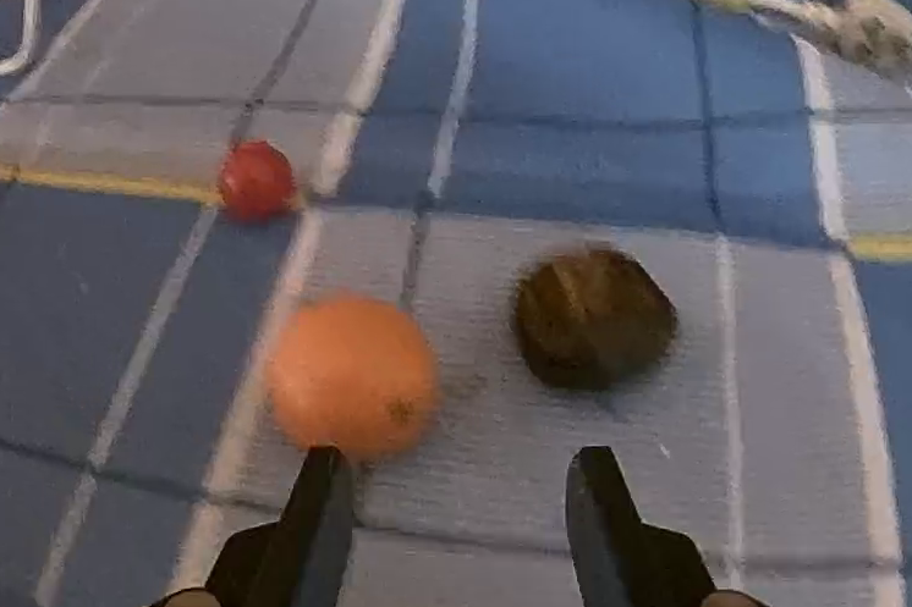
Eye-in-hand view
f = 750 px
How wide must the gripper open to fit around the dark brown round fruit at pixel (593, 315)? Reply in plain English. Looks like 4.1 centimeters.
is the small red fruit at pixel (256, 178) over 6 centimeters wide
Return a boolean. false
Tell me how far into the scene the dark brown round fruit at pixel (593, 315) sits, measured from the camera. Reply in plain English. It's about 18.7 centimeters away.
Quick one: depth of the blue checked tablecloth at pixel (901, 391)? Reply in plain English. 18.5 centimeters or so.
